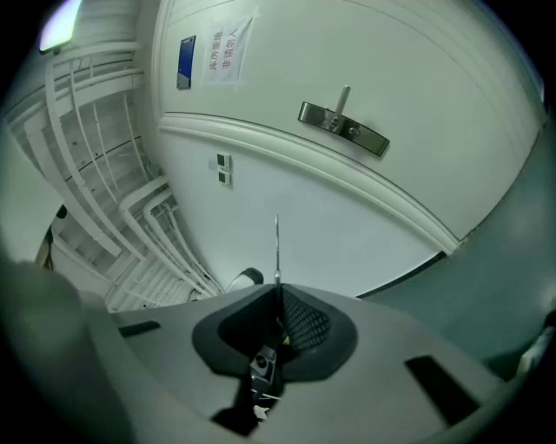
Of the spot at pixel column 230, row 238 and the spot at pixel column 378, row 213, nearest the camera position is the spot at pixel column 378, row 213.
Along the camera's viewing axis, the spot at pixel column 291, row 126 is 451mm out.
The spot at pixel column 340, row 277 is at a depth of 976mm.
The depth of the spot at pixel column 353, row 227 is 644mm.
